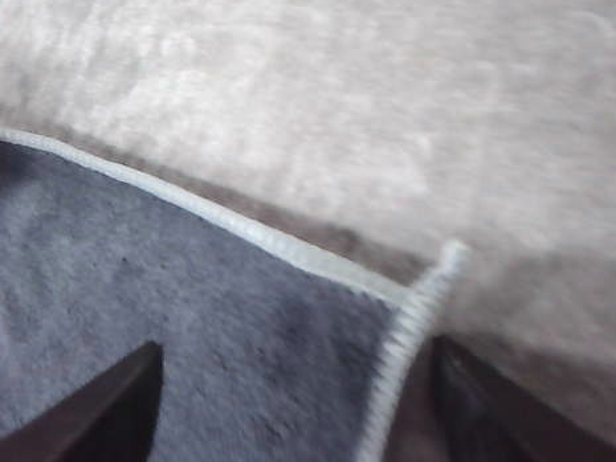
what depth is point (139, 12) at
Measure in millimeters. 247 millimeters
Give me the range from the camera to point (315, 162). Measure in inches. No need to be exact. 6 inches
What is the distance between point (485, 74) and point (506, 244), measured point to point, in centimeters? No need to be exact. 4 centimeters
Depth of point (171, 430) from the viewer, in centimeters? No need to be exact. 17 centimeters
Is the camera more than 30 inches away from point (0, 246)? no
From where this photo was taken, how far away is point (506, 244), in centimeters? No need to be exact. 12 centimeters
